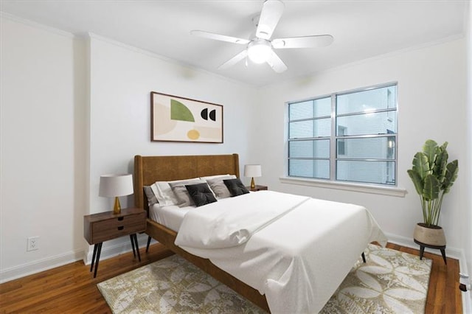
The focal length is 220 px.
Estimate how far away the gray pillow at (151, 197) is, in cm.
291.3
